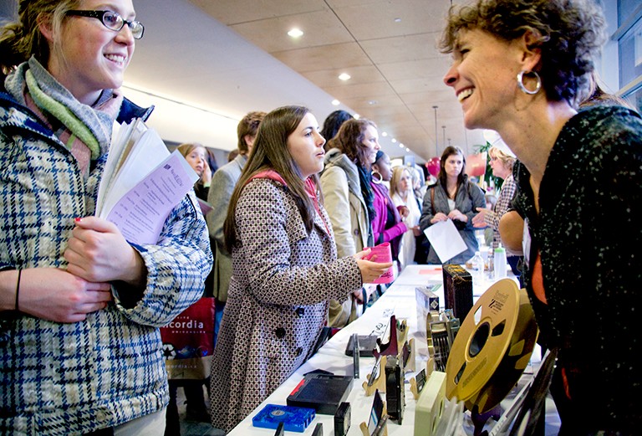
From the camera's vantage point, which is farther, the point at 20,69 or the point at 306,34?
the point at 306,34

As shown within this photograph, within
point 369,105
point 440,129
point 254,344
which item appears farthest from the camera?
point 440,129

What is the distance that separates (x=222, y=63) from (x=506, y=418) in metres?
5.79

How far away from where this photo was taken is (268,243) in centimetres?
149

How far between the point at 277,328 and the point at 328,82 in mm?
5775

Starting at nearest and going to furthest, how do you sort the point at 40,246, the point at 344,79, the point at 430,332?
1. the point at 40,246
2. the point at 430,332
3. the point at 344,79

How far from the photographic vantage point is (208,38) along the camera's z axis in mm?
4898

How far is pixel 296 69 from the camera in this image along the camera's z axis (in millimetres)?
5941

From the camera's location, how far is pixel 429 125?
11594 millimetres

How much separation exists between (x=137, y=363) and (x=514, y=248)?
1.01 meters

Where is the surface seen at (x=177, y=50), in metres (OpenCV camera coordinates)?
(-1.68, -1.96, 5.23)

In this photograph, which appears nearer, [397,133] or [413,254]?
[413,254]

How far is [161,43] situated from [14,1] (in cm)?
404

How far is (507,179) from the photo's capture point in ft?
9.42

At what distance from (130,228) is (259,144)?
88 centimetres

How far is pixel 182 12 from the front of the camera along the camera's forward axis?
414 centimetres

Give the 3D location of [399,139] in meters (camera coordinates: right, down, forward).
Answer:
(2.55, -2.54, 14.39)

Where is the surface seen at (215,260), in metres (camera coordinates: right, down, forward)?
(-0.72, 0.29, 3.04)

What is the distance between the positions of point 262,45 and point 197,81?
208cm

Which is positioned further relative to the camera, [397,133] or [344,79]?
[397,133]

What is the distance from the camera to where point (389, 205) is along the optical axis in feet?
11.5

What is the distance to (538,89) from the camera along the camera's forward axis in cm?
78

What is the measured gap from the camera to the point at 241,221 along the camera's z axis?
1.54 metres
